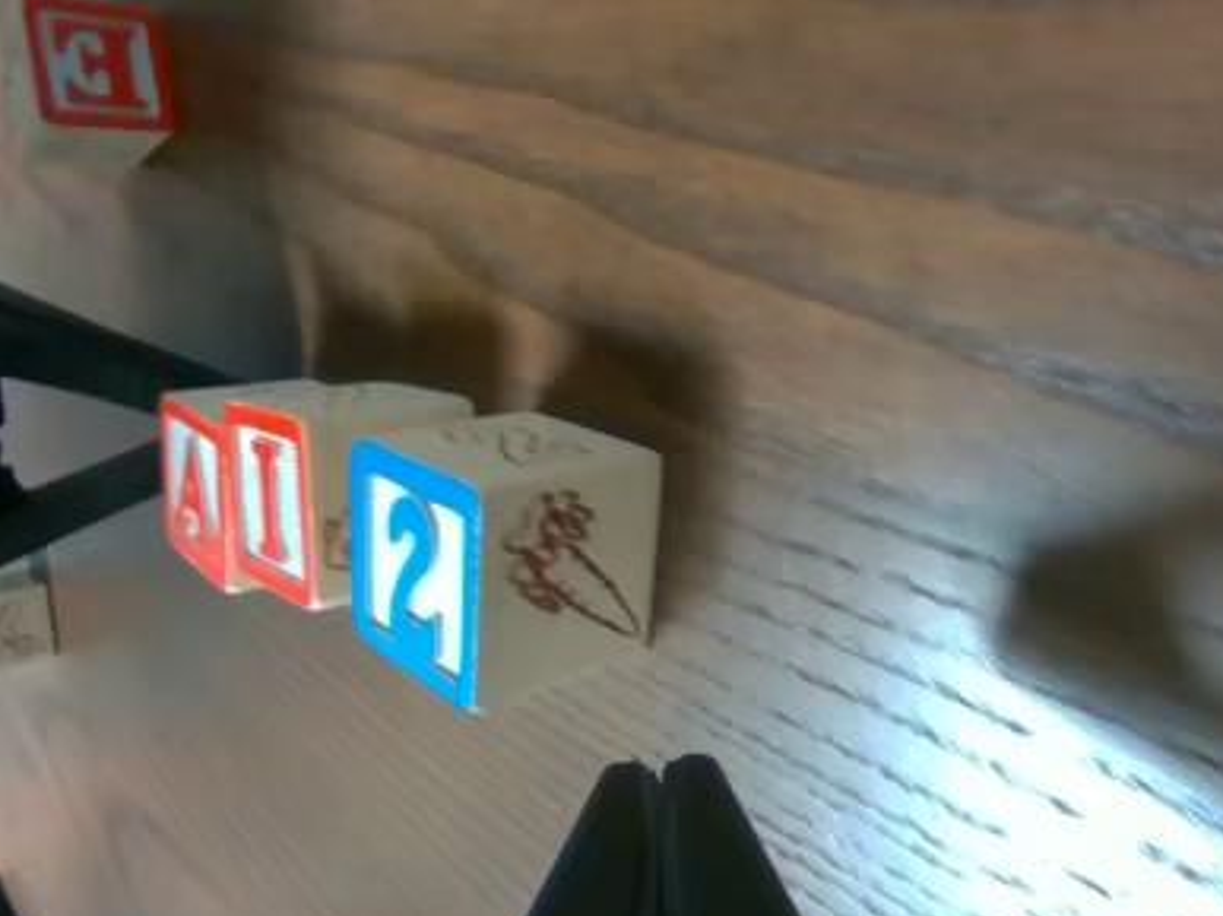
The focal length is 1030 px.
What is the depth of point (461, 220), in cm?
16.4
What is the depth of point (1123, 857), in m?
0.100
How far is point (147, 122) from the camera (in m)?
0.237
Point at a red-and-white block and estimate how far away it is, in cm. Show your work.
Position in the image: (80, 49)
Endpoints: (90, 1), (90, 163)
Size in the image = 163 − 1 = 162 px
Real size ≈ 3.5 cm
Distance = focal length × real size / size in the image = 1030 × 3.5 / 162 = 22.3 cm
